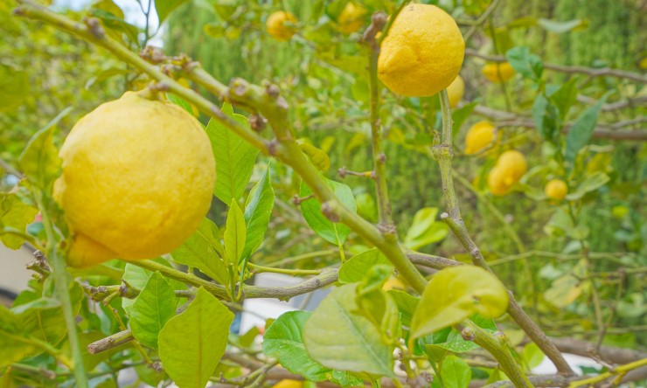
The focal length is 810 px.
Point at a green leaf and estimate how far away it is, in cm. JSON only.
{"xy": [231, 157], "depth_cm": 48.8}
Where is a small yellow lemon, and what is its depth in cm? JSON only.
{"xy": [133, 181], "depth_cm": 37.7}
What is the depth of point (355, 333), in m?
0.379
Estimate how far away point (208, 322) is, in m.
0.409
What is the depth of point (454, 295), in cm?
36.4
